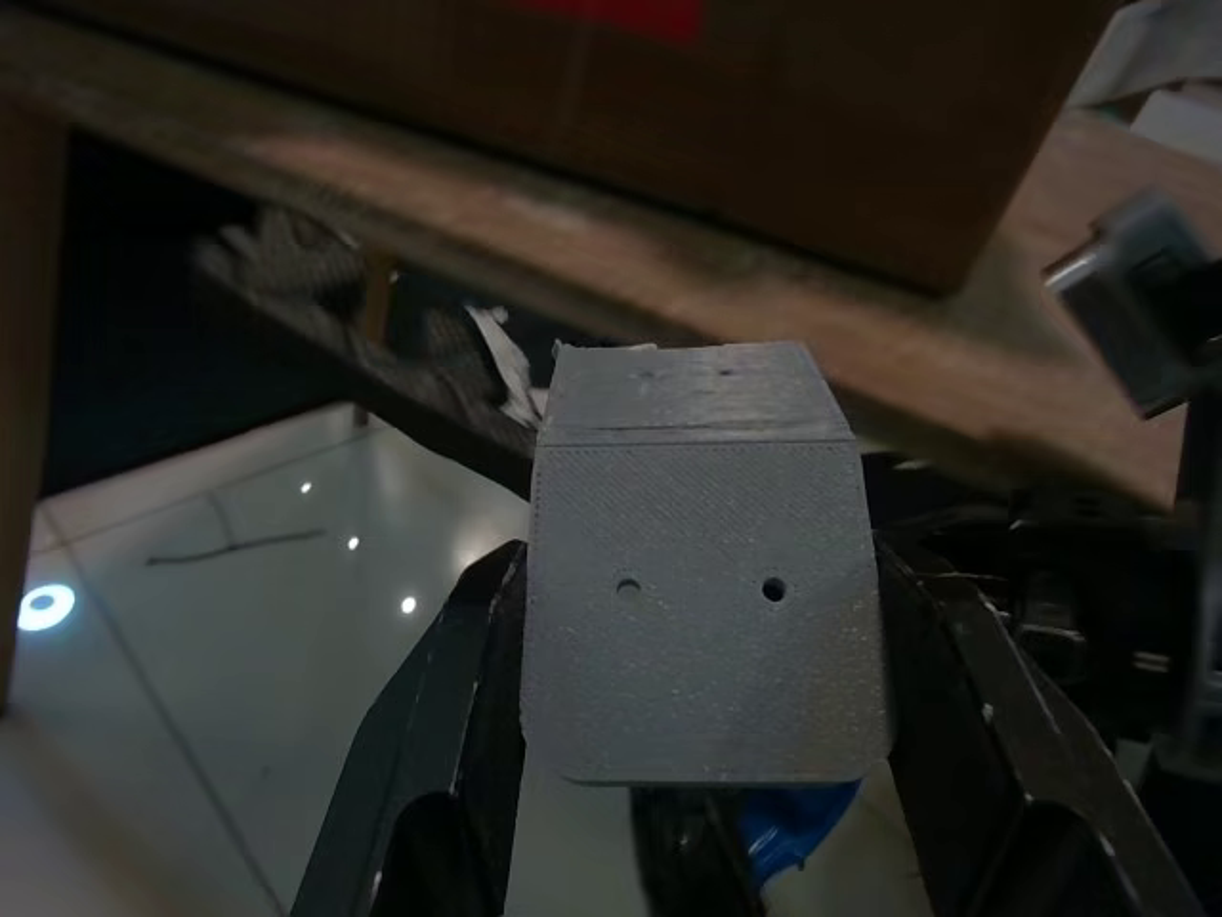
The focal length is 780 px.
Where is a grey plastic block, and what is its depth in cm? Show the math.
Pixel: (707, 629)
Edge pixels: (530, 569), (874, 561)
Size in the image = sqrt((874 - 530)^2 + (569 - 561)^2) = 344 px
Physical size ≈ 4.3 cm
Depth = focal length * physical size / size in the image = 780 * 4.3 / 344 = 9.8 cm
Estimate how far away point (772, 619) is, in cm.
9.6
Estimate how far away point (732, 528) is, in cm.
10.0
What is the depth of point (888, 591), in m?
0.096
